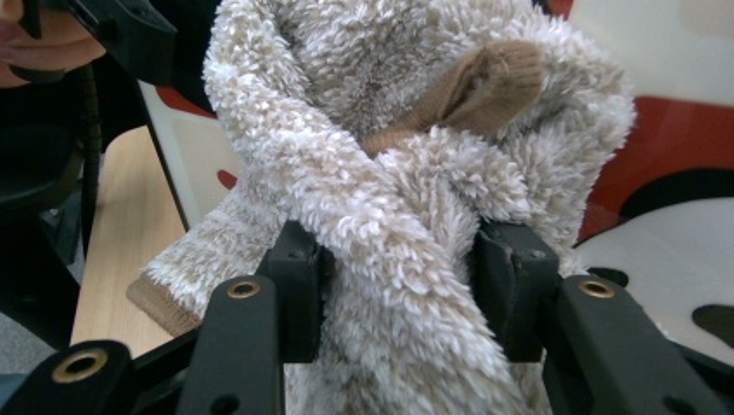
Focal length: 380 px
If you measured from the camera, would the fleecy cloth located at [390, 147] or the point at [78, 49] be closer? Reply in plain English.
The fleecy cloth located at [390, 147], I think.

How much is the distance from the point at [561, 332] to the point at [572, 379]? A rough figure will do. Reply in plain English.
The distance is about 8 mm.

What distance is the point at [572, 379] from the camera at? A rough figure will do. Reply in plain English.
64 mm, roughly.

